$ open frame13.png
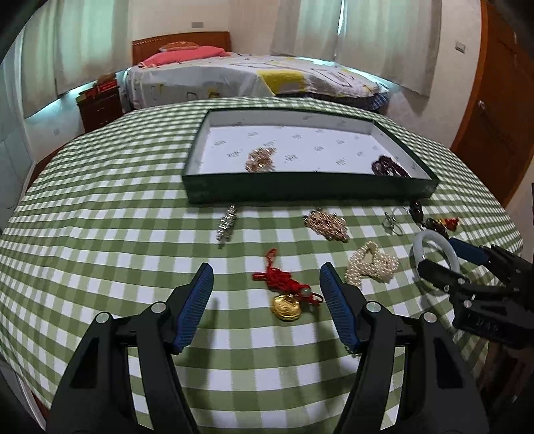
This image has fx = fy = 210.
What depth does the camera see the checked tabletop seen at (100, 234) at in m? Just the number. 0.157
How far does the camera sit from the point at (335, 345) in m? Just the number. 0.112
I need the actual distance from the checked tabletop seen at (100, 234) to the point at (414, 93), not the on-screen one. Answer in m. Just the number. 1.957
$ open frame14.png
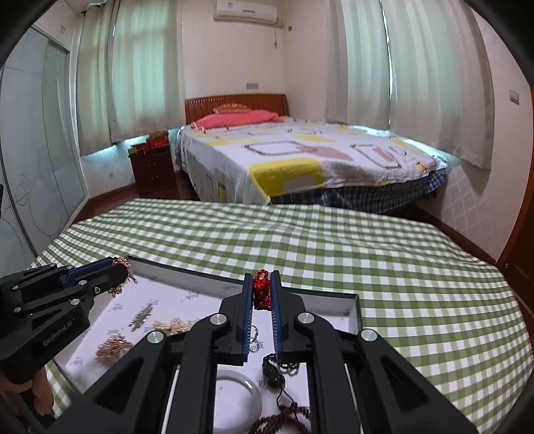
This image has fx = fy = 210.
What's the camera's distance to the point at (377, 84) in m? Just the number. 1.120
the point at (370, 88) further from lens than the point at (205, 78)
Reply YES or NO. NO
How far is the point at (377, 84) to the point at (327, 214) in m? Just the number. 1.535
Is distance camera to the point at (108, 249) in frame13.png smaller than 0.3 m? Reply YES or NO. YES
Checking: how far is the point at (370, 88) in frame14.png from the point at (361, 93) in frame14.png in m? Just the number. 0.104
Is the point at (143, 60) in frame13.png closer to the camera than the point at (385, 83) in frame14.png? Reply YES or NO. NO
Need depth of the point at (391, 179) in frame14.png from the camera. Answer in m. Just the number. 0.700
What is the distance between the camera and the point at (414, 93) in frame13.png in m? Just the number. 1.135
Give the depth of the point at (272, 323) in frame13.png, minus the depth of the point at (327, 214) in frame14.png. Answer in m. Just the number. -0.315
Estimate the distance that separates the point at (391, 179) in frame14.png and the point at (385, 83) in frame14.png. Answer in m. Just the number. 1.117
